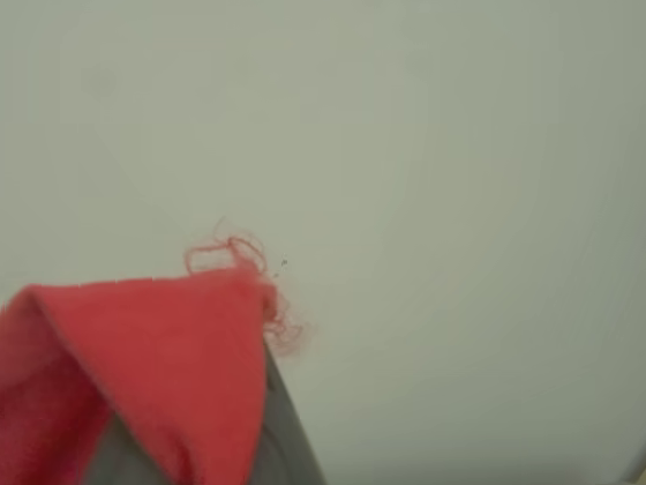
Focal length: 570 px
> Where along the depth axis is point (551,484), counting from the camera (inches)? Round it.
Point (551,484) sits about 30in away.
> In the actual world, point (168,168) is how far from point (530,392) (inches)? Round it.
19in
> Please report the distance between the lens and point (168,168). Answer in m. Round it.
Close to 0.39m.
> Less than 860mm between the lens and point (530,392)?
yes
